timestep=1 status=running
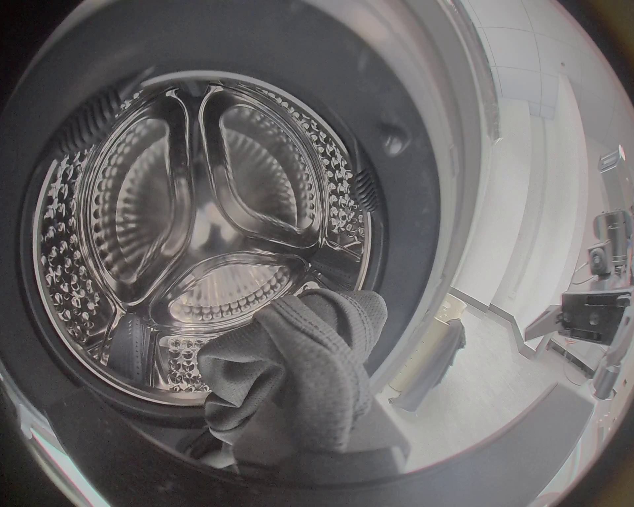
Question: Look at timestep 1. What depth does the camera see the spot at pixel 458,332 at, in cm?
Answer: 41 cm.

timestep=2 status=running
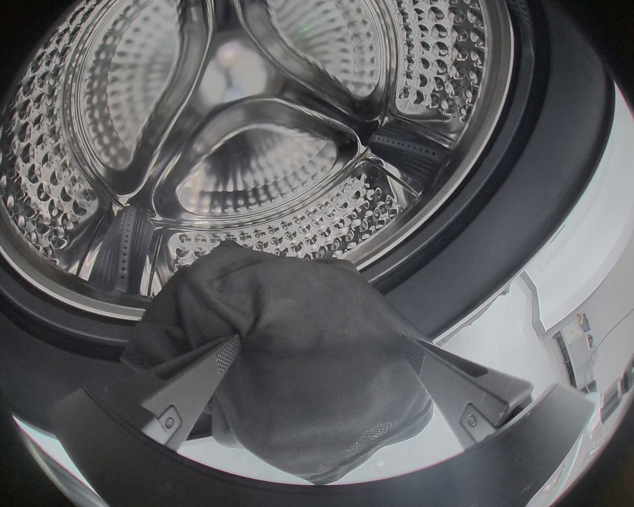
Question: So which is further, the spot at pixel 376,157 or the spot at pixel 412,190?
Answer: The spot at pixel 376,157.

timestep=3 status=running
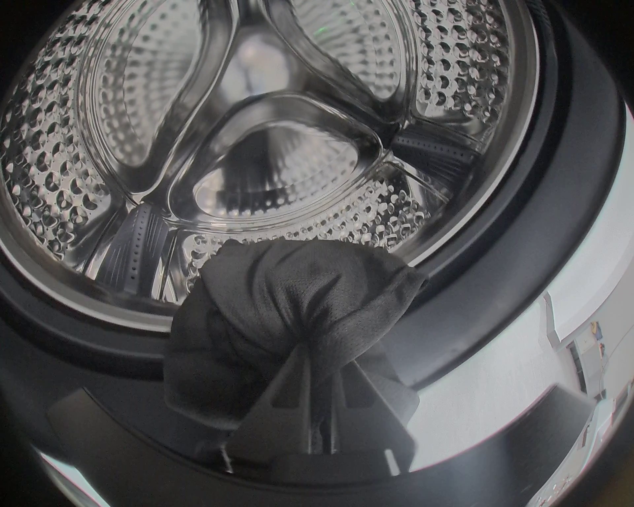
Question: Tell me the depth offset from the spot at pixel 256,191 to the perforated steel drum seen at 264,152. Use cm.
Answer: -5 cm.

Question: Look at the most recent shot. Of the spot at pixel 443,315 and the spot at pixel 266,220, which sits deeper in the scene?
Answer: The spot at pixel 266,220.

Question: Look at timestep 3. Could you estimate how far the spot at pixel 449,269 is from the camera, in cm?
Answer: 10 cm.

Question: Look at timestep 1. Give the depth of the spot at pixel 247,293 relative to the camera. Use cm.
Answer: 37 cm.

